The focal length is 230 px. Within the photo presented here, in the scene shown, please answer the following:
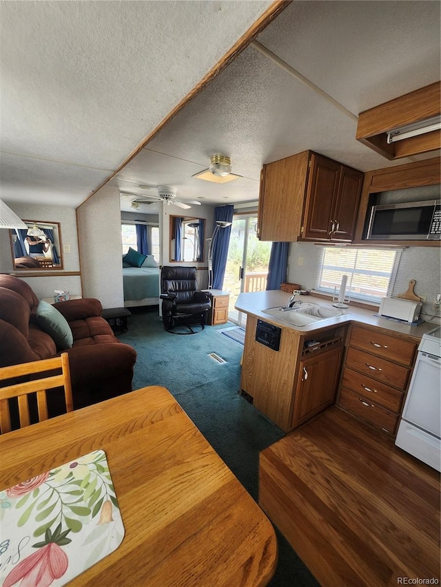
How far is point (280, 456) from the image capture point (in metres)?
1.74

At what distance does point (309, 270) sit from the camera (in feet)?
9.89

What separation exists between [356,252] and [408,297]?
2.31ft

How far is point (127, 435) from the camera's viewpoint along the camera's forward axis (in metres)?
0.89

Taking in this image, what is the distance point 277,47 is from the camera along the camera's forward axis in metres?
0.83

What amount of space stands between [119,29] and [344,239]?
2307 mm

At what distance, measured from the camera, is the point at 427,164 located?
1841mm

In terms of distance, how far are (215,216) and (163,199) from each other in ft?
5.93

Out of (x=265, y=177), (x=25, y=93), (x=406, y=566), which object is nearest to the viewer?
(x=25, y=93)

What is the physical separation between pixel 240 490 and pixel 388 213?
2.50m

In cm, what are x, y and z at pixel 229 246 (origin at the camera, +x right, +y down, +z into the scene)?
(20, -100, 480)

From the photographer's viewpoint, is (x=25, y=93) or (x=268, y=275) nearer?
(x=25, y=93)

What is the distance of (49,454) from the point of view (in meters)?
0.81

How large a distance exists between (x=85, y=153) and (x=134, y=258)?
5.06 m

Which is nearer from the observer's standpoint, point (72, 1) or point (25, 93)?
point (72, 1)

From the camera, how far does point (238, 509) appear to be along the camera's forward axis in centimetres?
66

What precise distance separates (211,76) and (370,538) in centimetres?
228

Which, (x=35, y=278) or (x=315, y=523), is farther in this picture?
(x=35, y=278)

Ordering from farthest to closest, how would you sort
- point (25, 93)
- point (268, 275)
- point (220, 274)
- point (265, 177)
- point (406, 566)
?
point (220, 274)
point (268, 275)
point (265, 177)
point (406, 566)
point (25, 93)

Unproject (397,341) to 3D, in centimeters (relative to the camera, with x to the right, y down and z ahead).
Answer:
(142, 39, 183)

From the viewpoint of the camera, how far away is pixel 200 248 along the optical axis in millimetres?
5160

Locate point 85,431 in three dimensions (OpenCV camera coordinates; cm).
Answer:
(-53, 55, 90)

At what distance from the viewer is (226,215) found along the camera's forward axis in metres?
4.69
